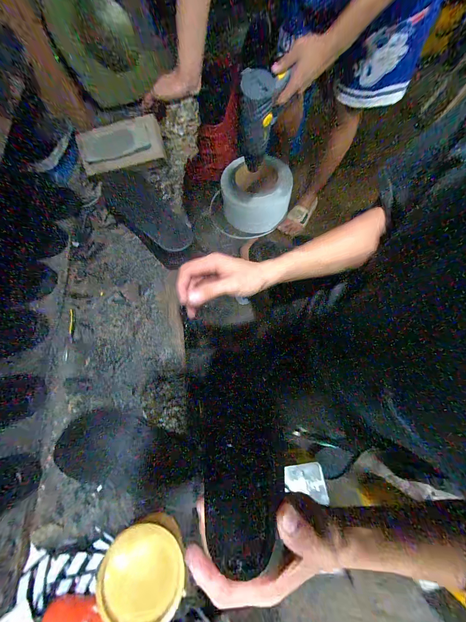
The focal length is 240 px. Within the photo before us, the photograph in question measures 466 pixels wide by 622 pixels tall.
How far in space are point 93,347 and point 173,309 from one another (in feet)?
0.537

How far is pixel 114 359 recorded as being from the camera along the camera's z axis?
0.440m

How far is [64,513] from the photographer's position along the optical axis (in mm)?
366

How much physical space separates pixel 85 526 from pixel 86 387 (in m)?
0.202

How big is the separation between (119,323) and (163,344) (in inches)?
4.06

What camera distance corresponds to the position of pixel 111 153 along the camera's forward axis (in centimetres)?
52.4

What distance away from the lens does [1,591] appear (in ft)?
1.013

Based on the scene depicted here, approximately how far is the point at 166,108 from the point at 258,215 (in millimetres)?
632

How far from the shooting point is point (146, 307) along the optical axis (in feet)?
1.551

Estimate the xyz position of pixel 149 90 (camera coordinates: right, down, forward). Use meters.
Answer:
(-0.169, -0.447, 0.481)

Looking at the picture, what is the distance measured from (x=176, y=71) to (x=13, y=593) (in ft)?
2.754

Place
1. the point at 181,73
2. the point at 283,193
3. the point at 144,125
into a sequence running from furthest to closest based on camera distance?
the point at 283,193, the point at 144,125, the point at 181,73

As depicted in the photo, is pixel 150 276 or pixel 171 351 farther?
pixel 150 276

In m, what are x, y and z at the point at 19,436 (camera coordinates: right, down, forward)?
(-0.349, 0.204, 0.387)

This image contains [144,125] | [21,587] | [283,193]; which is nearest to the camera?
[21,587]

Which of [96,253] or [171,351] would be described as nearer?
[171,351]

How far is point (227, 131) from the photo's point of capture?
25.02 inches

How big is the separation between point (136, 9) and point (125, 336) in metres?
0.459

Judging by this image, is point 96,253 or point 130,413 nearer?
point 130,413

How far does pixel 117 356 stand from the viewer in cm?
44.2

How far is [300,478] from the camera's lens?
0.665 metres

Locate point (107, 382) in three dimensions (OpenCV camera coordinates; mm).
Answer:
(-226, 129, 427)

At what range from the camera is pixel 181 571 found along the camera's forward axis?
27.0 cm
